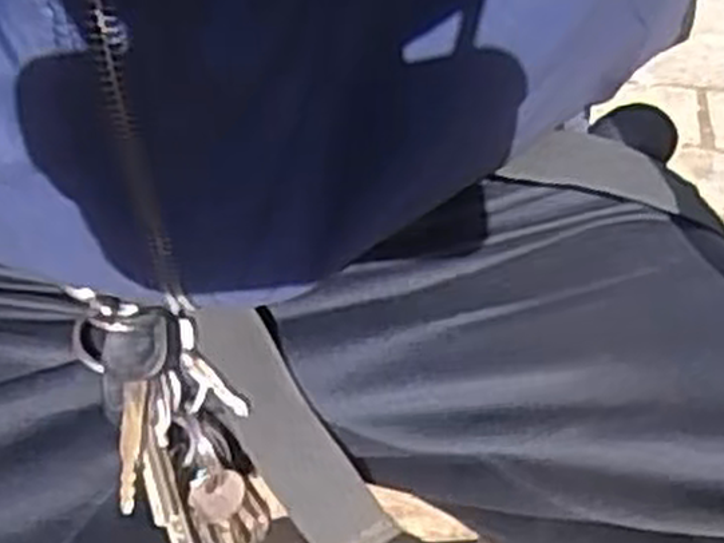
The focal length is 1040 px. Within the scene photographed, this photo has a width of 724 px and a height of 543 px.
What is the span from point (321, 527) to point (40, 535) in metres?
0.107

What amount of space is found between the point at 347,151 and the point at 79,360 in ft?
0.668

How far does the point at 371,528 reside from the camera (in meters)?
0.432

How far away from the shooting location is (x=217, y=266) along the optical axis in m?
0.269

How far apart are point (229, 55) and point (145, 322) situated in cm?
22.3

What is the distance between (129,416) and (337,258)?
14.1 cm

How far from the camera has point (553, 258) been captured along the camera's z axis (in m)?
0.428

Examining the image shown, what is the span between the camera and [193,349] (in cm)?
41.0

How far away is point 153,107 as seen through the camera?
0.205 metres

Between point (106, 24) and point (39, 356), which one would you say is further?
point (39, 356)

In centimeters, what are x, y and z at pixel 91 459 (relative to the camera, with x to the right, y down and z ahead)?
(-10.1, 7.0, 39.9)

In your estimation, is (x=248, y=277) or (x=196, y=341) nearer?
(x=248, y=277)

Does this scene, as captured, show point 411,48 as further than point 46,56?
Yes

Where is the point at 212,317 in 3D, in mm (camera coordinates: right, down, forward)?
(-58, 18, 411)

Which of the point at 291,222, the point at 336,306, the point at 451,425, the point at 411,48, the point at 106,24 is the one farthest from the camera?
the point at 336,306

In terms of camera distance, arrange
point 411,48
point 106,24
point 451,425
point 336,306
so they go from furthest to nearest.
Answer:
point 336,306, point 451,425, point 411,48, point 106,24

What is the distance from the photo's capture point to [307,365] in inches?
16.04

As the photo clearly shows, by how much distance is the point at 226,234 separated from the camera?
0.257 metres

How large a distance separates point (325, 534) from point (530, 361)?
11.3 cm

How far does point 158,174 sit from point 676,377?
0.210 meters

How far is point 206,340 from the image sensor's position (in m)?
0.411

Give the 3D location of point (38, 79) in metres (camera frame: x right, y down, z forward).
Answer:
(-0.062, -0.037, 0.203)

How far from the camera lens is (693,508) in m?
0.325
